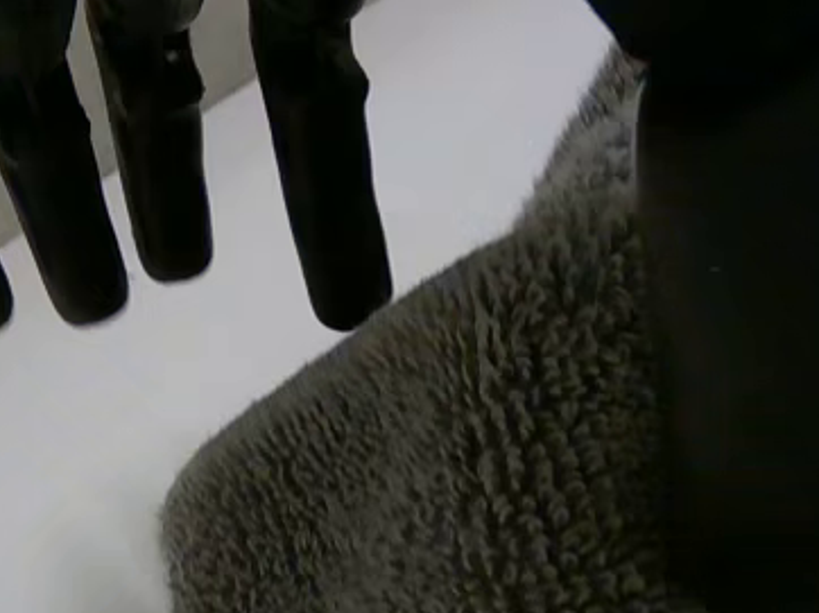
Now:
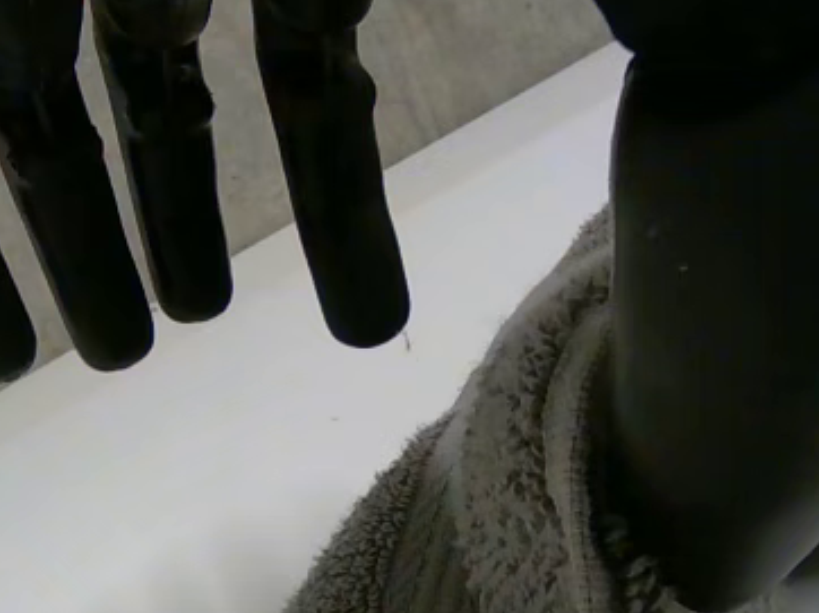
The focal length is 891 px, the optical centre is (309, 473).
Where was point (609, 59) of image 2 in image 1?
hidden
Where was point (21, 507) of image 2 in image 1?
out of view
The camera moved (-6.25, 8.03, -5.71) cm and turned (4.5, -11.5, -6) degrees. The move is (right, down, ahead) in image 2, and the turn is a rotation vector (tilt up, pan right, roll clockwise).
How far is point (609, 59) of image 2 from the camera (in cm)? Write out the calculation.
Same point in image 1: hidden, so can't triangulate
Depth ~ 64.8 cm
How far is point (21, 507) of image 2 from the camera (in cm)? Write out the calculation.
Same point in image 1: out of view, so can't triangulate
Depth ~ 40.1 cm
